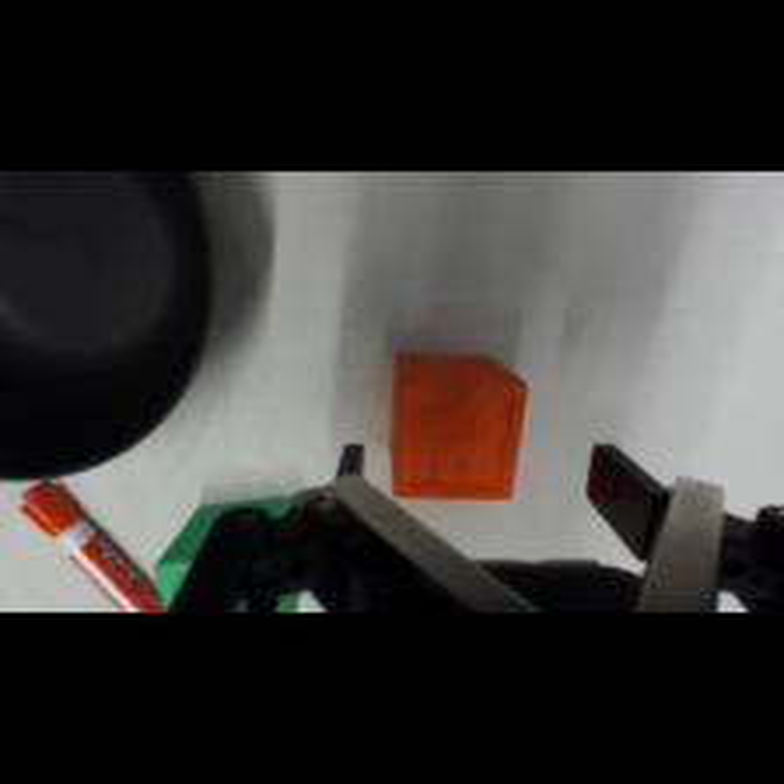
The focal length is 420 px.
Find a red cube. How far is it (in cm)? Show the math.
Location: (460, 425)
Edge pixels: (394, 424), (520, 431)
Apparent size = √((520 − 394)² + (431 − 424)²) = 126 px
Real size ≈ 5.3 cm
Distance = focal length × real size / apparent size = 420 × 5.3 / 126 = 17.7 cm
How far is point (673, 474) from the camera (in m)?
0.244
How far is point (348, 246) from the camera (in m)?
0.204
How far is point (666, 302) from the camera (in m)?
0.216
